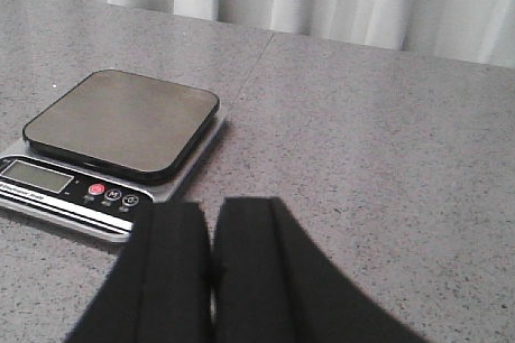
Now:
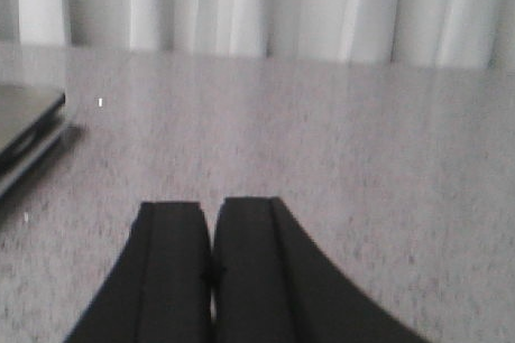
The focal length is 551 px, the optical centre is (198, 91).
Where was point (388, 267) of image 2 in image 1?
[481, 306]
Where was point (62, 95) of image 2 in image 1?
[217, 99]
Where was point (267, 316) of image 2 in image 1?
on the gripper
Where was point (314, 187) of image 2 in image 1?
[428, 215]
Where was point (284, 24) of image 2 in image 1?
[425, 18]
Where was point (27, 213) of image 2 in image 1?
hidden
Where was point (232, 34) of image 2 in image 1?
[370, 24]
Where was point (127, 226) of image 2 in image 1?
hidden
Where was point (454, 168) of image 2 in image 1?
out of view
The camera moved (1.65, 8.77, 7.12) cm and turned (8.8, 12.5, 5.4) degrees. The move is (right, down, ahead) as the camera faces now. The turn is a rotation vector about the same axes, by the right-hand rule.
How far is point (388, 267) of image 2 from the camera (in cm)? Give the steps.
Same point in image 1: (481, 306)
Lens distortion: small
Without the rotation = (481, 306) rotated by (-8.8, -12.5, -5.4) degrees = (378, 364)
Shift in y = 364 - 267 = 97 px
Pixels from centre = 364 - 91 = 273 px
Depth = (focal length * move down - pixels from centre * move ahead) / shift = (551 * 8.77 - 273 * 7.12) / 97 = (4832.27 - 1943.76) / 97 = 2888.51 / 97 = 29.8 cm
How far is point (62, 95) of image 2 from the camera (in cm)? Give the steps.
Same point in image 1: (217, 99)
Lens distortion: small
Without the rotation = (217, 99) rotated by (-8.8, -12.5, -5.4) degrees = (100, 189)
Shift in y = 189 - 95 = 94 px
Pixels from centre = 189 - 91 = 98 px
Depth = (focal length * move down - pixels from centre * move ahead) / shift = (551 * 8.77 - 98 * 7.12) / 94 = (4832.27 - 697.76) / 94 = 4134.51 / 94 = 44.0 cm
